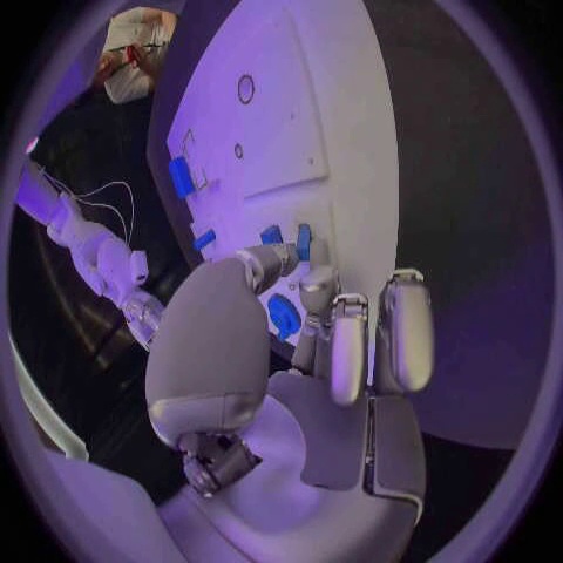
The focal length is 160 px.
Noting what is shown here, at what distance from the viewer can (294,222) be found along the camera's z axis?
0.141 meters

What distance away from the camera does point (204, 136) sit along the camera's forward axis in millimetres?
150

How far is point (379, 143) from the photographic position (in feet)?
0.249

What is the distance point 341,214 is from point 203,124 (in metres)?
0.181

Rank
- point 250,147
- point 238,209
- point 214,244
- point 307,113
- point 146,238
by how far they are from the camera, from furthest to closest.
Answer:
point 146,238
point 214,244
point 238,209
point 250,147
point 307,113

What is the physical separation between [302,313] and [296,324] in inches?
0.55

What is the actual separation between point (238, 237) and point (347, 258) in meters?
0.144

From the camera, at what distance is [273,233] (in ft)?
0.487

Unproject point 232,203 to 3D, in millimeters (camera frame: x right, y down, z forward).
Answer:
(-63, -79, 185)

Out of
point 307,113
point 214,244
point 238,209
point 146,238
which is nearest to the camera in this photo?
point 307,113

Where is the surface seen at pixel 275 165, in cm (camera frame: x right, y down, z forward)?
(-0.7, -7.9, 12.2)

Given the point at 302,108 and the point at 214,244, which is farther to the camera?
the point at 214,244

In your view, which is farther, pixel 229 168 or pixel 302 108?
pixel 229 168

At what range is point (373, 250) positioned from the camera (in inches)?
4.43

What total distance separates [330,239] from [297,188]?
4.5 cm

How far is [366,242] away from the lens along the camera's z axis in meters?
0.113

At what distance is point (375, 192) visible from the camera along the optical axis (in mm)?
93

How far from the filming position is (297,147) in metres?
0.103

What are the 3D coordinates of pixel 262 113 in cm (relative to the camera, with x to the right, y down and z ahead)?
(-1.7, -11.2, 10.3)

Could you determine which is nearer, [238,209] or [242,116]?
[242,116]

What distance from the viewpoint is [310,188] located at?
121 mm

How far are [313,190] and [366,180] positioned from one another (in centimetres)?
4.3

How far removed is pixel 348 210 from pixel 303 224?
40mm
